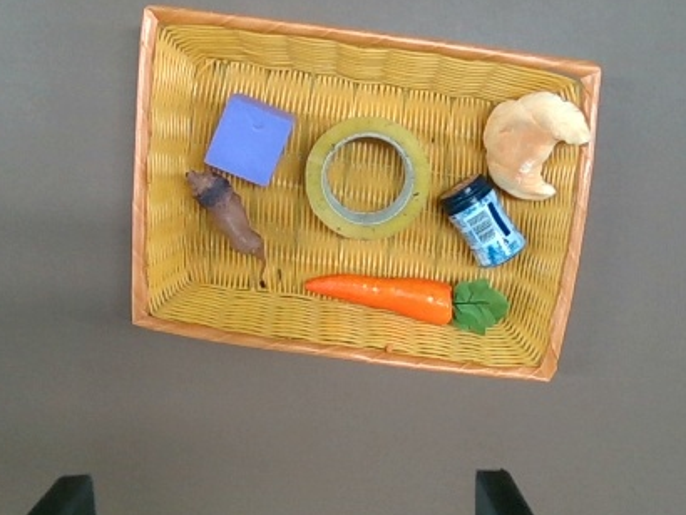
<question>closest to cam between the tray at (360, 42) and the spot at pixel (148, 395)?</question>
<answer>Closer: the tray at (360, 42)</answer>
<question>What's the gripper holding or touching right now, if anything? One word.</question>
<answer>nothing</answer>
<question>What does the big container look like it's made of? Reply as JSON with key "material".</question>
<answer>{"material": "wicker"}</answer>
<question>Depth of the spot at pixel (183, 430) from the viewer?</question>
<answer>Close to 67.4 centimeters.</answer>
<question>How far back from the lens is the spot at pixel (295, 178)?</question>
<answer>I'd say 61.9 centimeters.</answer>
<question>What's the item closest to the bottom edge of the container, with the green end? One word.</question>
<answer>carrot</answer>
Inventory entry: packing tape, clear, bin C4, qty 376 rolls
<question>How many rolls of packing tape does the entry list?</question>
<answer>376 rolls</answer>
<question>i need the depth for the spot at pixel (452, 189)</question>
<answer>Estimated at 60.9 centimeters.</answer>
